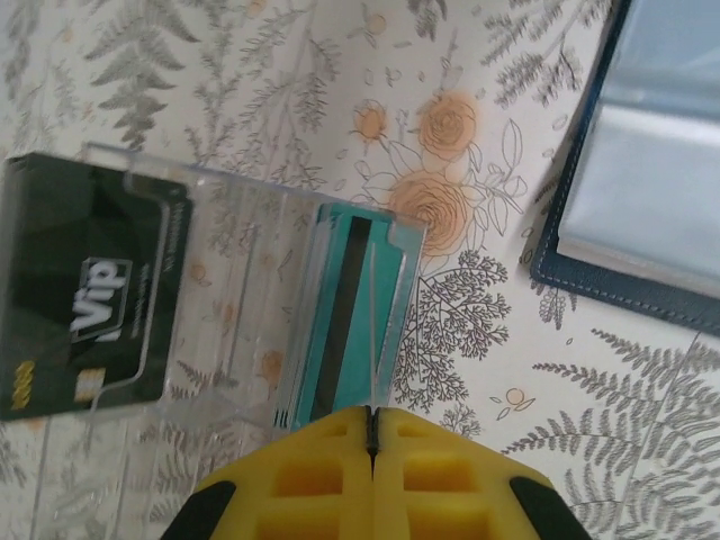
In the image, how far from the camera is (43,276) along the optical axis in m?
0.14

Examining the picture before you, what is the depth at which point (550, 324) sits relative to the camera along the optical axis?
18.6 centimetres

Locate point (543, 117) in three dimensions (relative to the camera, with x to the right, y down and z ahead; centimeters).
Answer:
(7.7, -6.5, 18.5)

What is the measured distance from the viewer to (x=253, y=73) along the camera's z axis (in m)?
0.24

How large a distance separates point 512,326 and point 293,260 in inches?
4.54

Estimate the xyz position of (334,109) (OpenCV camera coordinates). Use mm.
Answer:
(-15, -82, 224)

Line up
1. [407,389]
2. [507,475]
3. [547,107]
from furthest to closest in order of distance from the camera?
[407,389] → [547,107] → [507,475]

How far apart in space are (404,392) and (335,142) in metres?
0.13

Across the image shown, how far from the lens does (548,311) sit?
0.610 ft

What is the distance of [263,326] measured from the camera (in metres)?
0.24

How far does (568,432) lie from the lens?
0.18 metres

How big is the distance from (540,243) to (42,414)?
0.20 meters

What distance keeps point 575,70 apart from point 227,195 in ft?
0.61

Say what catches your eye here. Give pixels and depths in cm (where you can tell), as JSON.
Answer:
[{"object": "clear tray", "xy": [225, 293]}, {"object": "dark green VIP card", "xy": [90, 304], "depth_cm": 15.4}]

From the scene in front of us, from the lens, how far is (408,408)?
8.31 inches

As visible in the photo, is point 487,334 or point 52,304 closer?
point 52,304

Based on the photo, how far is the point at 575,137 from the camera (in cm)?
17.7

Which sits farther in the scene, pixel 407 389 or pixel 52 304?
pixel 407 389
